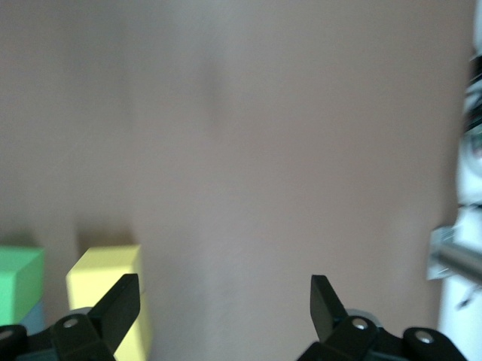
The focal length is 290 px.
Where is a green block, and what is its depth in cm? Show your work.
Pixel: (20, 262)
Opposite edges: (22, 247), (22, 318)
Span in the image = 318 - 247 = 71 px
Physical span ~ 7.7 cm
Distance from the camera = focal length * physical span / span in the image = 290 * 7.7 / 71 = 31.5 cm
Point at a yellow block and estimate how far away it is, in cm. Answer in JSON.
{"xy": [102, 265], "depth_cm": 30.6}
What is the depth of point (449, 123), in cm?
41.8
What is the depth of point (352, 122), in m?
0.391
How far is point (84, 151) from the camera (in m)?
0.333
